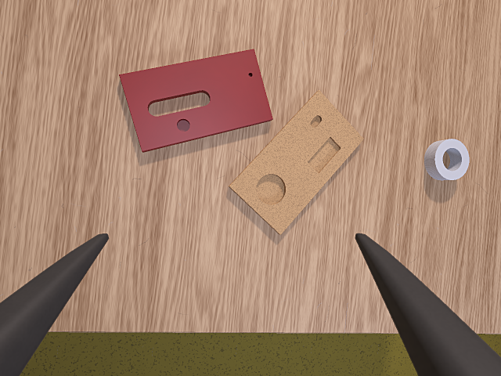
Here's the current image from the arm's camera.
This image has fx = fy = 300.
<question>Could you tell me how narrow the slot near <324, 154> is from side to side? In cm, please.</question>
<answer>2 cm</answer>
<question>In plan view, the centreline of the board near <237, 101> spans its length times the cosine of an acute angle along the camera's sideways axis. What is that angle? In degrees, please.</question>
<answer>16°</answer>
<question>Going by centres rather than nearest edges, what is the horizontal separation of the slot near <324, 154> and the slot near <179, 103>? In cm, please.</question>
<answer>19 cm</answer>
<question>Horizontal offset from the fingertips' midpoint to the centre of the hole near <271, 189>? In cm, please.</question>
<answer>9 cm</answer>
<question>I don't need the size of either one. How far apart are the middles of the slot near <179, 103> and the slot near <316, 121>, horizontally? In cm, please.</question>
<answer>17 cm</answer>
